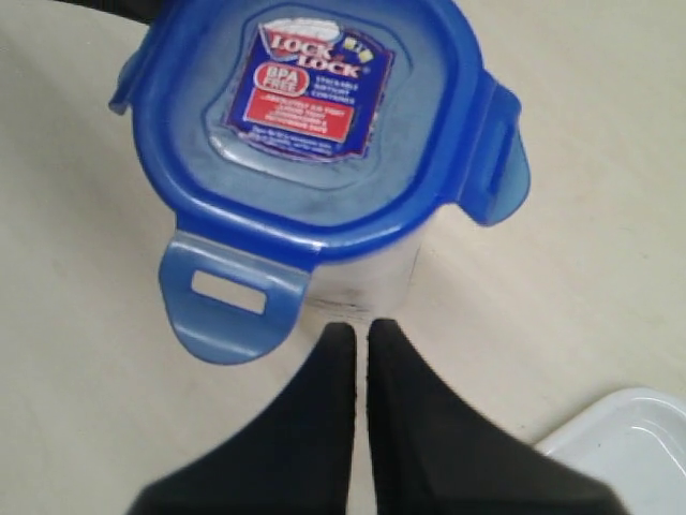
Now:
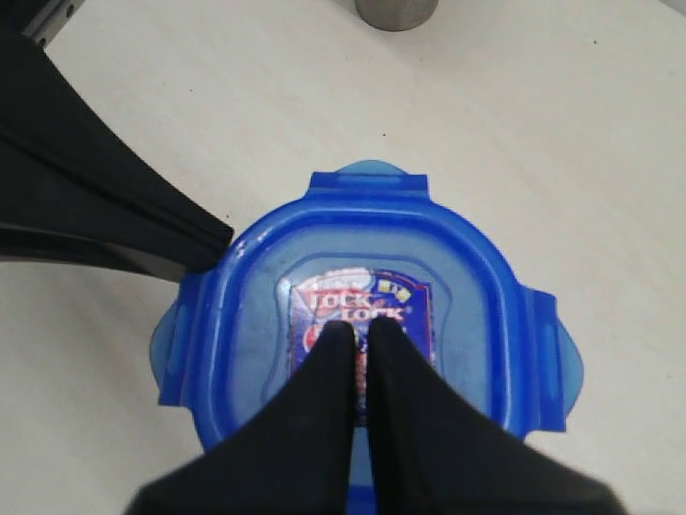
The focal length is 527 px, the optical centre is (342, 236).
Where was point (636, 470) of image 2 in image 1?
[607, 343]
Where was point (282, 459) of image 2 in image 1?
on the gripper
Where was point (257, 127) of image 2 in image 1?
hidden
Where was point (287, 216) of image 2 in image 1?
out of view
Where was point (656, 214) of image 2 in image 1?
[642, 106]
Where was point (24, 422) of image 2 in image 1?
[20, 293]
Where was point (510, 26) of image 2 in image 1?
out of view
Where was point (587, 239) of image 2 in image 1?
[572, 131]
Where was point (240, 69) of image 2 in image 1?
out of view
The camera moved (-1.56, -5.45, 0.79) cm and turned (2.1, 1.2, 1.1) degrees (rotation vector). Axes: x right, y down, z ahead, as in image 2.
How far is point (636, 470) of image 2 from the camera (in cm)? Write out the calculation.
In image 1: (607, 343)
Lens distortion: small
Corrected for the turn = (607, 343) rotated by (-2.1, -1.2, -1.1) degrees = (598, 357)
Disparity in y = 357 - 470 = -113 px
Pixels from centre = 357 - 236 = 121 px
Depth = (focal length * move down - pixels from centre * move ahead) / disparity = (527 * (-5.45) - 121 * 0.79) / (-113) = (-2872.15 - 95.59) / (-113) = -2967.74 / (-113) = 26.3 cm
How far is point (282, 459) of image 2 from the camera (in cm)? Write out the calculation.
In image 1: it moves with the camera, so can't triangulate
Estimated depth ~ 6.3 cm
